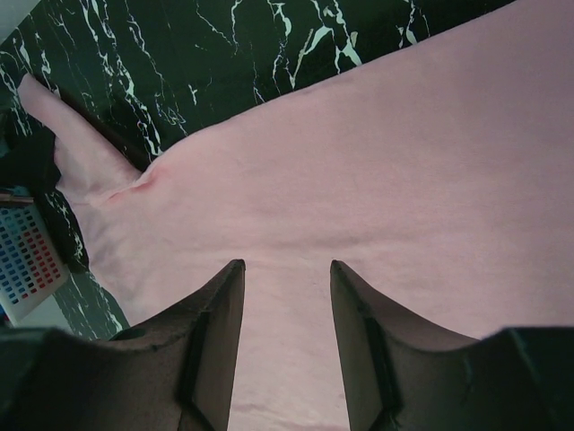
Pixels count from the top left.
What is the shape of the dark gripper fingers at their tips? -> Tapered and narrow
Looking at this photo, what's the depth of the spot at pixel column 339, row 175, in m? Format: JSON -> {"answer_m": 0.235}
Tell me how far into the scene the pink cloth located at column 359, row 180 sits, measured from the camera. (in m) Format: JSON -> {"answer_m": 0.228}
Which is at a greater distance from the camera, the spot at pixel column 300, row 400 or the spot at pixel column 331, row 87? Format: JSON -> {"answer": "spot at pixel column 300, row 400"}
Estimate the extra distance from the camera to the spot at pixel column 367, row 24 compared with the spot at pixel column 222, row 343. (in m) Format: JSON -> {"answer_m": 0.089}
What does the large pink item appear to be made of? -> Soft fabric
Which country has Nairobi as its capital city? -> Nairobi is the capital city of Kenya.
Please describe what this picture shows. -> The picture shows a pink cloth spread over a dark green surface with pale, marble-like veins, with two dark gripper fingers in the foreground and part of a perforated plastic item at the left edge.
